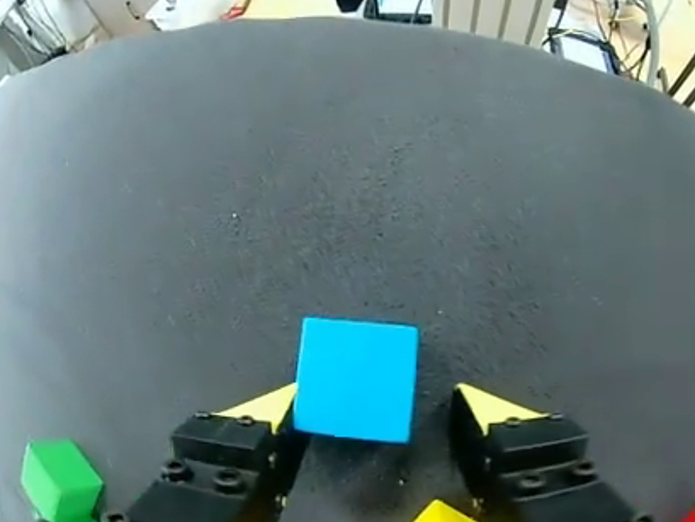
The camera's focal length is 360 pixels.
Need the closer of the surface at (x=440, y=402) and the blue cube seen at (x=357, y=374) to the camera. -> the blue cube seen at (x=357, y=374)
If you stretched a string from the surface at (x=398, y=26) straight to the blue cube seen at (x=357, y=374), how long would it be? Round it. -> 17 centimeters
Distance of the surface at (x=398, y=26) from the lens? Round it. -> 16 centimeters
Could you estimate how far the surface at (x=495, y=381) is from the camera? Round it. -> 11 centimeters
